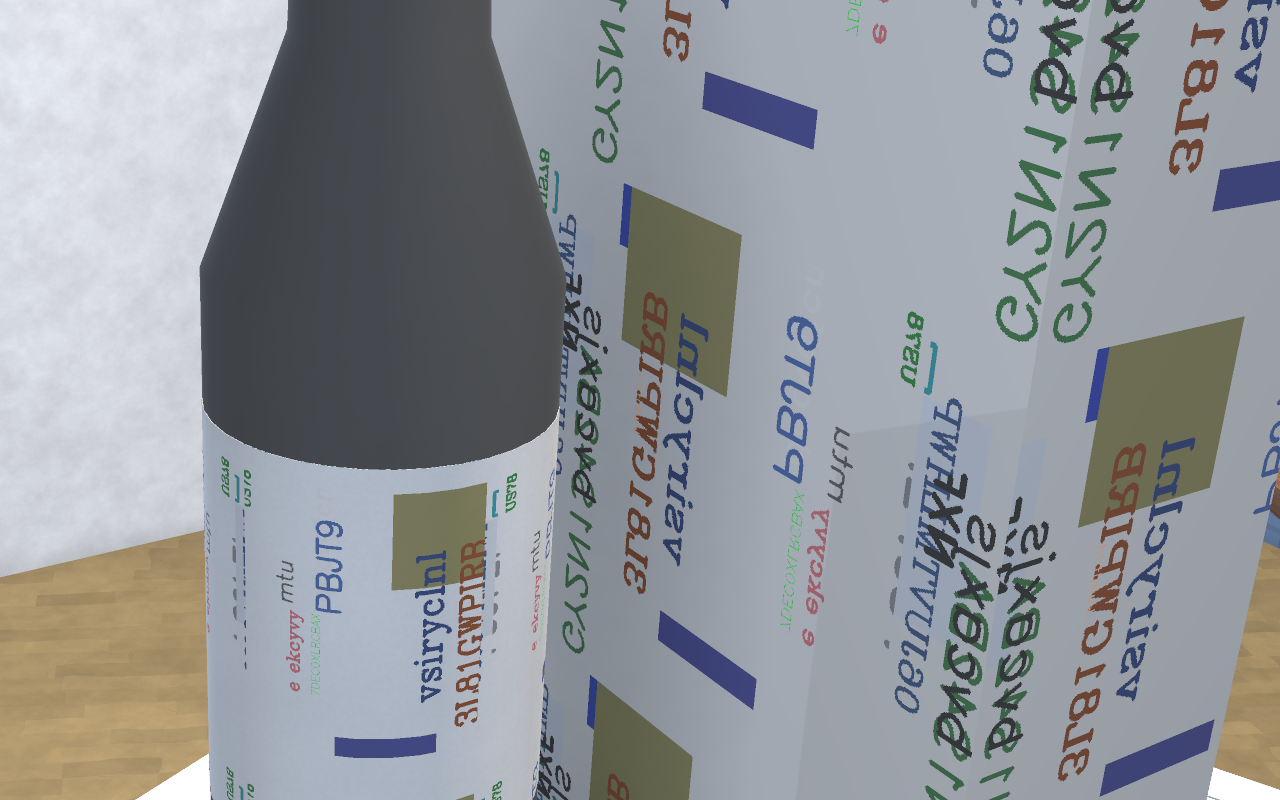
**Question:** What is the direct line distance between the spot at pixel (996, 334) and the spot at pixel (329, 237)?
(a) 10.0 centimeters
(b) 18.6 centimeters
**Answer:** (a) 10.0 centimeters

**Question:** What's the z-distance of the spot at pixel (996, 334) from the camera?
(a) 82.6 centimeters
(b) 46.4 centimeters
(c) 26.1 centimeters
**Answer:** (c) 26.1 centimeters

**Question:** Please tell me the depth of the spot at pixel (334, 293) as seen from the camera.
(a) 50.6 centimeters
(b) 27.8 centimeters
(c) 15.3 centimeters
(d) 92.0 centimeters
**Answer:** (b) 27.8 centimeters

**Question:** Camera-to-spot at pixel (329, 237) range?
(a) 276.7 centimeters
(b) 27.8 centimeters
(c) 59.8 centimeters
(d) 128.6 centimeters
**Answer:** (b) 27.8 centimeters

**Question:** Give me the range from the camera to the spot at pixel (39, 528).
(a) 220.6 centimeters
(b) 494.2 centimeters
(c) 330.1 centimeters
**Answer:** (c) 330.1 centimeters

